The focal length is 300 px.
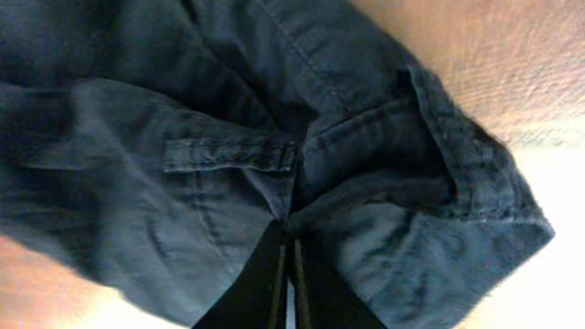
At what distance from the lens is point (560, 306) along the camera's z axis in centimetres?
14.5

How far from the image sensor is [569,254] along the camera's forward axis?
5.37 inches

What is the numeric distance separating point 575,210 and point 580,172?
0.059 ft

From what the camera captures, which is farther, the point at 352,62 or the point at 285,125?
the point at 285,125

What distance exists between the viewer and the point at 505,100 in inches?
5.09

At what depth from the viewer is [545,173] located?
131 mm

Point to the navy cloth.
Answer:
(183, 137)

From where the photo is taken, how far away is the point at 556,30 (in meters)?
0.115

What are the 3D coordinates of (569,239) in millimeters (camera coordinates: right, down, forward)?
(128, 35, 135)

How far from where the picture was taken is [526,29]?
0.391 ft

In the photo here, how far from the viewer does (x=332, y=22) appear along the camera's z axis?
0.453 ft

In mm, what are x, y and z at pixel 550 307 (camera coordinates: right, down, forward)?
(131, 72, 147)

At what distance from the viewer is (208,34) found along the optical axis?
0.546 feet

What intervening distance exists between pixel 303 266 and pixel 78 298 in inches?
19.14

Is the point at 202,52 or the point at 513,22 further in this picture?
the point at 202,52

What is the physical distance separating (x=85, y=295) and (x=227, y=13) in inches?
16.81

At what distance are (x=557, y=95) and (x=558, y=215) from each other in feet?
0.179
